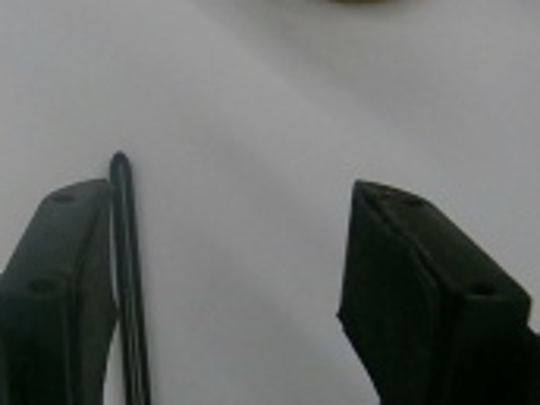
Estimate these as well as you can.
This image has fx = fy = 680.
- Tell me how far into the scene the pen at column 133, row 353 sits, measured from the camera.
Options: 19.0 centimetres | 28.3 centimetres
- 19.0 centimetres
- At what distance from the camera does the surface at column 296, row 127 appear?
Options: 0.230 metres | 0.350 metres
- 0.230 metres
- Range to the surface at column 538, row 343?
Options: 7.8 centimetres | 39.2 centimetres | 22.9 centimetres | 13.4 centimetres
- 7.8 centimetres
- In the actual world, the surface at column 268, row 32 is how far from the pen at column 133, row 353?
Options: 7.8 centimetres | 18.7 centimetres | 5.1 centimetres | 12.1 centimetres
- 12.1 centimetres
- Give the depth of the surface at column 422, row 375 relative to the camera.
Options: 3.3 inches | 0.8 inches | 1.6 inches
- 3.3 inches
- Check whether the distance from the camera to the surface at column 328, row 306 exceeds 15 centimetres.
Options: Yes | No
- Yes
